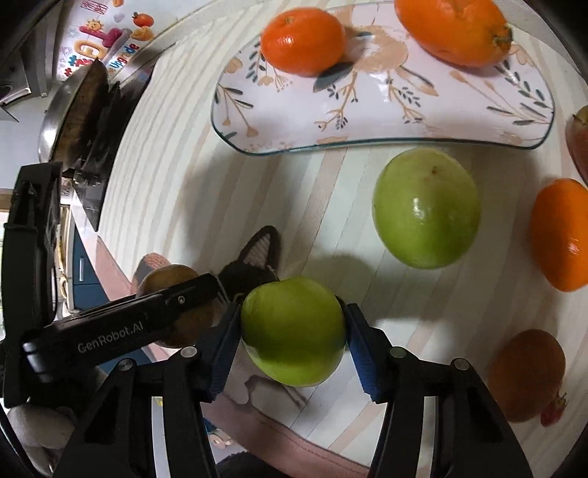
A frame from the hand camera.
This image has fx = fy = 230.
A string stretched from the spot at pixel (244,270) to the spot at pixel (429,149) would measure 145 mm.
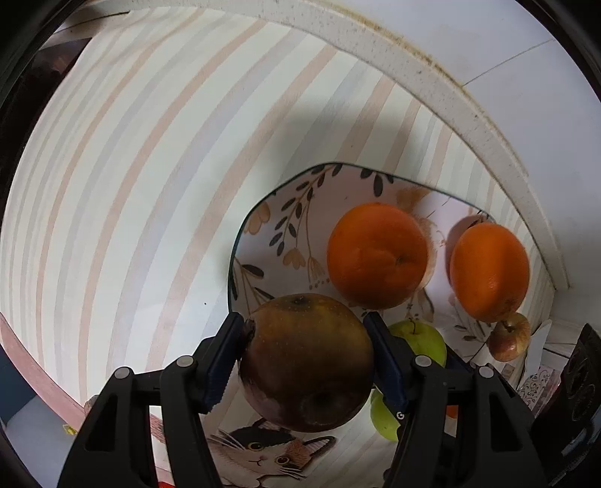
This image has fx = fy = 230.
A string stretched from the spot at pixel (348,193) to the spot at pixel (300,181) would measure 36 mm.
